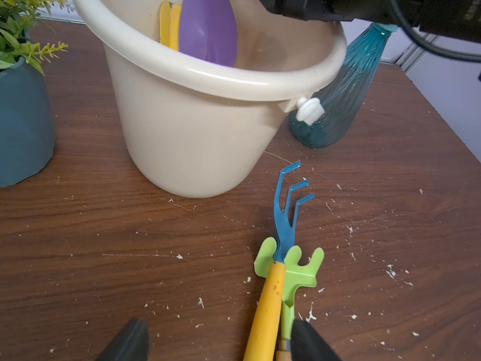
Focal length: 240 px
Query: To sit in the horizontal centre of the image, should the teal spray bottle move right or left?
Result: left
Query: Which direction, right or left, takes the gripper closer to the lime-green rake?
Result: right
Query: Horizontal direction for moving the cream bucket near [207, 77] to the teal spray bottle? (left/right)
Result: right
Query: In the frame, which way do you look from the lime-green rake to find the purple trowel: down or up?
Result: up
